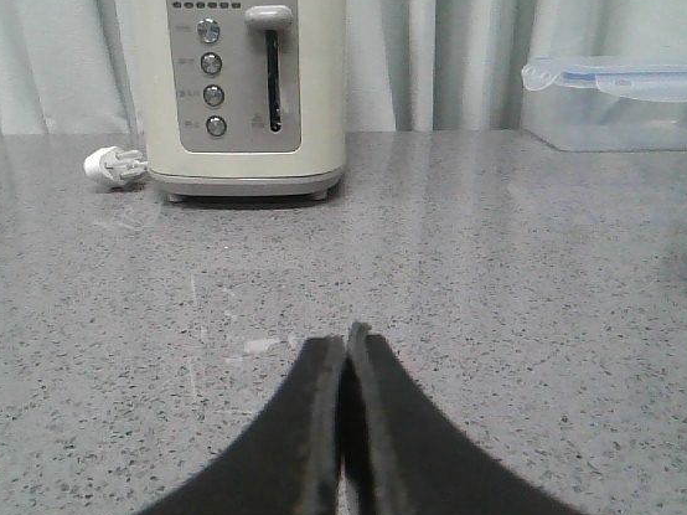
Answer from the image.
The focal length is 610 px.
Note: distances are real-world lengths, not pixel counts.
Q: Checking: how far is pixel [561, 104] from pixel [19, 308]?
A: ~489 millimeters
Q: Checking: how far is pixel [107, 129] from pixel [408, 13]?
A: ~351 millimeters
Q: Checking: how far is pixel [650, 382] from pixel [239, 385]?
A: ~173 millimeters
Q: Could you estimate how far pixel [239, 385] is from the camera?
A: ~257 millimeters
Q: Give me the range from the camera to pixel [561, 104].
A: ~580 millimeters
Q: How far into the scene is pixel [19, 308], counting from the camera?
A: ~316 millimeters
